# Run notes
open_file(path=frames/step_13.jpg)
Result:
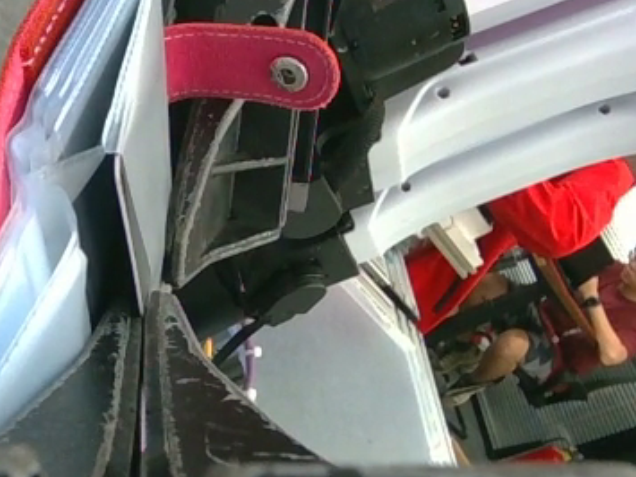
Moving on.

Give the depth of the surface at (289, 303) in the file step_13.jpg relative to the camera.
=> 47.6 cm
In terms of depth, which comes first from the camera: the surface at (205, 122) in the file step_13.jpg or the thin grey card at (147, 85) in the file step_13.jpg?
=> the thin grey card at (147, 85) in the file step_13.jpg
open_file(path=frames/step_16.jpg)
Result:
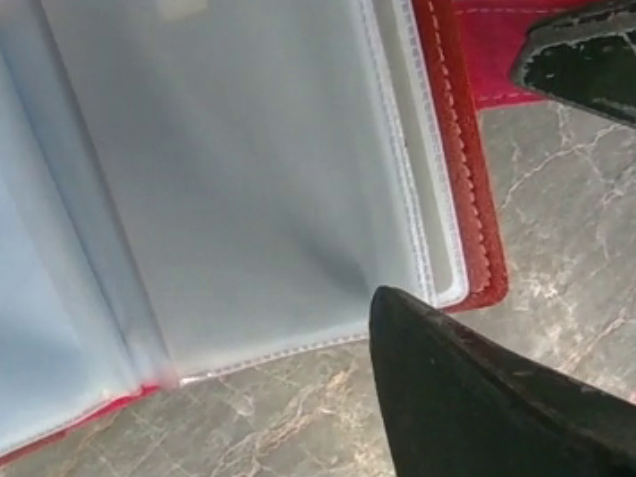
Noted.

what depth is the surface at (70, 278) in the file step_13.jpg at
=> 11.3 cm
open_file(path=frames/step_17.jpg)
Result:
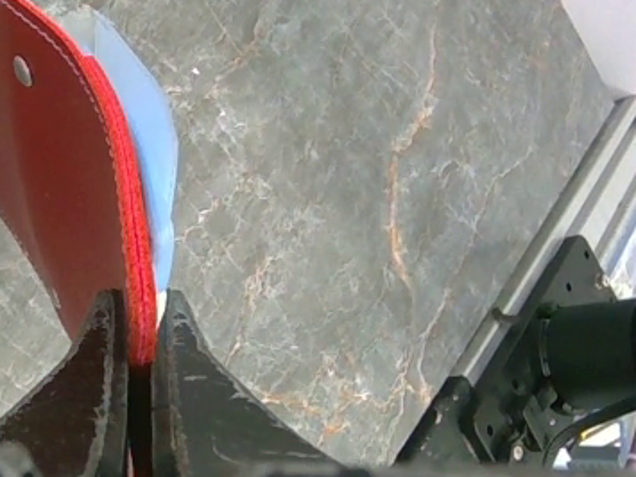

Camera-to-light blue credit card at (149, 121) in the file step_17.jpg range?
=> 13.7 cm
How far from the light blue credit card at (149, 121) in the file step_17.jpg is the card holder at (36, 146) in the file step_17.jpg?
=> 3.5 cm
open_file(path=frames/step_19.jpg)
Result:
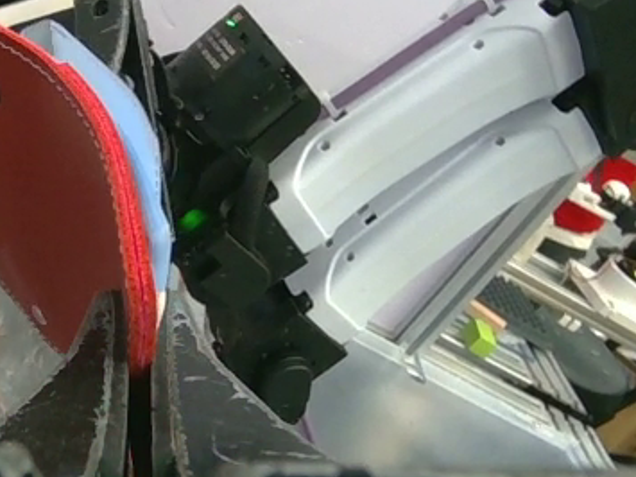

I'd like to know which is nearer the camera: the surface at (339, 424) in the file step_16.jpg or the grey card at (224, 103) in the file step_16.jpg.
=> the grey card at (224, 103) in the file step_16.jpg
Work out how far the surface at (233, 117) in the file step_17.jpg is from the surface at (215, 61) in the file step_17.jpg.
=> 2.9 cm
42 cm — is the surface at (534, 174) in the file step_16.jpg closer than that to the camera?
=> yes
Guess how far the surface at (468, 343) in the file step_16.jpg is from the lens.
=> 12.0 cm
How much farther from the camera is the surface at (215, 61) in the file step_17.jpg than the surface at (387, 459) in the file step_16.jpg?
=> 16.0 cm
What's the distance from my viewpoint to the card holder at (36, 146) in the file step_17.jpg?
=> 15.7 cm
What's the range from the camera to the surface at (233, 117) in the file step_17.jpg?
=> 37.4 cm
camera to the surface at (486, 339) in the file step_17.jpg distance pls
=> 49.1 cm
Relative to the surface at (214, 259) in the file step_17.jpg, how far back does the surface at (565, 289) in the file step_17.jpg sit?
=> 20.3 cm
